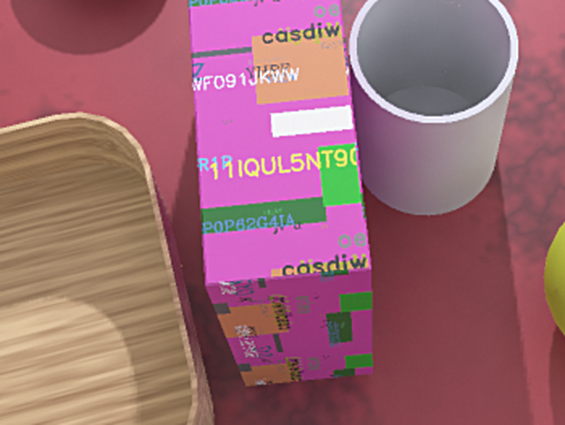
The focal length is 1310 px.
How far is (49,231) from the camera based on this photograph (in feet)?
2.12

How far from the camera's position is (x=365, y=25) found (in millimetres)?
563

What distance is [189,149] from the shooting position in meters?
0.66

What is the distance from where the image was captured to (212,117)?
1.602 feet

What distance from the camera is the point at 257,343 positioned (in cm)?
54.5

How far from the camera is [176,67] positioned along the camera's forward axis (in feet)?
2.22
